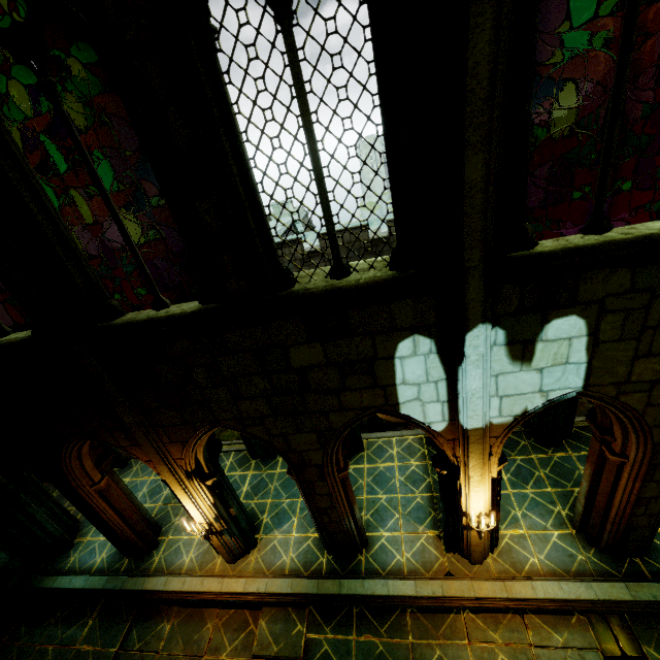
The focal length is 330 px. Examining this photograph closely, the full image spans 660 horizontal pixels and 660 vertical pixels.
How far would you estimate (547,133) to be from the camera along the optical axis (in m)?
48.7

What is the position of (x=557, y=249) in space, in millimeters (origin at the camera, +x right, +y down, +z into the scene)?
(2636, -939, 3826)

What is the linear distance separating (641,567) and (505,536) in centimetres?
244

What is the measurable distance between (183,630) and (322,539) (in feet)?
12.7

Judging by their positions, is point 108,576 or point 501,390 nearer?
point 501,390

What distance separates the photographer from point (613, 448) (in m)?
5.85

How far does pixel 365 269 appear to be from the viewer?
182 inches

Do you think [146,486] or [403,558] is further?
[146,486]

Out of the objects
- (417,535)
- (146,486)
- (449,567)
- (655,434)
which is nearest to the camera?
(655,434)

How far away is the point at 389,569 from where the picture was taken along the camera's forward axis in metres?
7.64

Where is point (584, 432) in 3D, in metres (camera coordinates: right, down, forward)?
(7.32, 2.95, 9.50)

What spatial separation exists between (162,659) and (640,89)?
34970mm

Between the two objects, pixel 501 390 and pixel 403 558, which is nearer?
pixel 501 390

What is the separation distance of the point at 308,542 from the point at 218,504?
2698 millimetres

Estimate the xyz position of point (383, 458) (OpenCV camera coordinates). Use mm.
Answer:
(1652, 3994, 10266)

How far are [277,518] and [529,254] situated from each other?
359 inches

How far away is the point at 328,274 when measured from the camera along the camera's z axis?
464 centimetres

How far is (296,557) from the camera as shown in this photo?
833 centimetres

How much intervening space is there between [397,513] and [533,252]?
7.53 m

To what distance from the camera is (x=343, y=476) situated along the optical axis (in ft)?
22.3

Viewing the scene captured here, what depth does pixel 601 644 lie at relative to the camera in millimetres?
6180

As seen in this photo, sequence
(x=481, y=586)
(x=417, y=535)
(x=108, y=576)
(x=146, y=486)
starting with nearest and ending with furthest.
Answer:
(x=481, y=586), (x=417, y=535), (x=108, y=576), (x=146, y=486)

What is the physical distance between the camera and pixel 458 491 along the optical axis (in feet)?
20.8
